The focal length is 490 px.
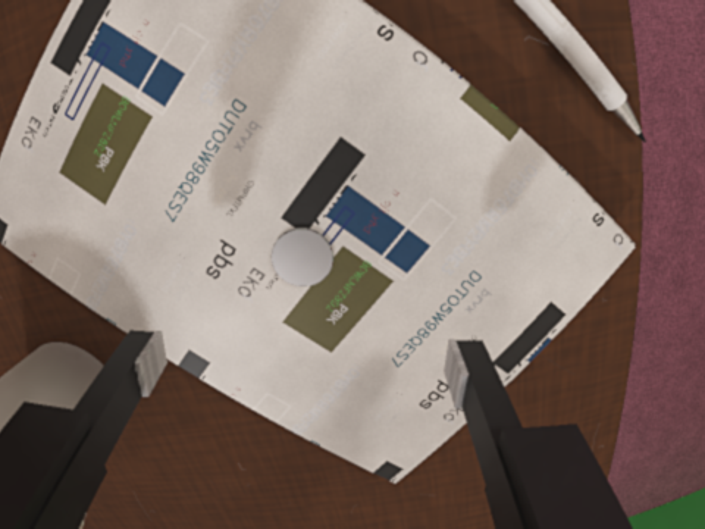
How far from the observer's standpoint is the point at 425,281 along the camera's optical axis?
0.601ft

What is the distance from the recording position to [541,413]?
24.1 cm

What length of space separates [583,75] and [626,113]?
2.5cm

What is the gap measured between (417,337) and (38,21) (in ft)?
0.684

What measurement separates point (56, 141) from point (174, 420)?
0.155m

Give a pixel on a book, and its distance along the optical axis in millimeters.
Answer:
(265, 147), 162 millimeters

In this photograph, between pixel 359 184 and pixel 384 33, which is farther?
pixel 359 184

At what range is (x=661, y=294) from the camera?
1.033 metres

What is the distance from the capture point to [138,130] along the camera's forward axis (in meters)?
0.157

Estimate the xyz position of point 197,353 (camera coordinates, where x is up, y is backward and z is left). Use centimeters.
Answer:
(-3.7, -19.4, 6.5)

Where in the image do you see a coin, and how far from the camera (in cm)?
(301, 256), 17.6 cm

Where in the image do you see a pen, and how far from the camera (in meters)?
[582, 59], 0.162 meters

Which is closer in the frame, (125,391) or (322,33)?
(125,391)

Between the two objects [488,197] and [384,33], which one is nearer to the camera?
[384,33]

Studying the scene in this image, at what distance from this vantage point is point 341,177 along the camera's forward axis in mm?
167

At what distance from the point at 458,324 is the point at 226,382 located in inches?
3.96

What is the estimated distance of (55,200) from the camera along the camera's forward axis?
166mm

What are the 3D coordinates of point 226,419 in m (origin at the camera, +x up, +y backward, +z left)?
(-0.080, -0.238, 0.065)

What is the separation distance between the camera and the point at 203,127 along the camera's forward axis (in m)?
0.158

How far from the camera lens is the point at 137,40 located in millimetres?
145
